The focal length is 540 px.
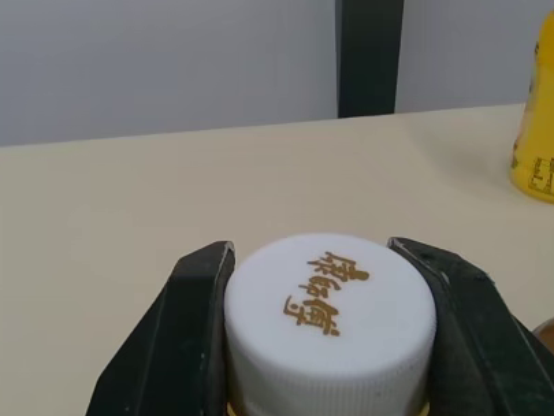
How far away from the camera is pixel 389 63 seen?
0.651 meters

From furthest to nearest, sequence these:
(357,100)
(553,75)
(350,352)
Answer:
1. (357,100)
2. (553,75)
3. (350,352)

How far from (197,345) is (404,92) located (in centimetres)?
66.6

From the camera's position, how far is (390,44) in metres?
0.637

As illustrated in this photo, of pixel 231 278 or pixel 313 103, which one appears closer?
pixel 231 278

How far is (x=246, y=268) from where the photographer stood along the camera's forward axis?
0.083 metres

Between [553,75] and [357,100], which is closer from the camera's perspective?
[553,75]

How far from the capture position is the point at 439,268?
8.2cm

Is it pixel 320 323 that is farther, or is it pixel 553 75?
pixel 553 75

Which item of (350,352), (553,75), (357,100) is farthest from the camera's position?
(357,100)

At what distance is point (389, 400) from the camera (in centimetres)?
6.9

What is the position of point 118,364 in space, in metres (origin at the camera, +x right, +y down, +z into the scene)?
(-0.019, 0.019, 0.065)

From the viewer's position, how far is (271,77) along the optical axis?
0.670 metres

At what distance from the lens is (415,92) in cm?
69.0

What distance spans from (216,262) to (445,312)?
3.4cm

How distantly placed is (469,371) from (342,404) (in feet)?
0.052

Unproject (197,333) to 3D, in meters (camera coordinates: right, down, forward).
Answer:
(-0.010, 0.016, 0.067)

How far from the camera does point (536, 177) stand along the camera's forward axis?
367 millimetres

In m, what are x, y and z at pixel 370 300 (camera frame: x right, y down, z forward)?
(0.013, 0.013, 0.076)

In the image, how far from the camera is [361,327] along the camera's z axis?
0.072 metres

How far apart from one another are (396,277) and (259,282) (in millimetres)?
20
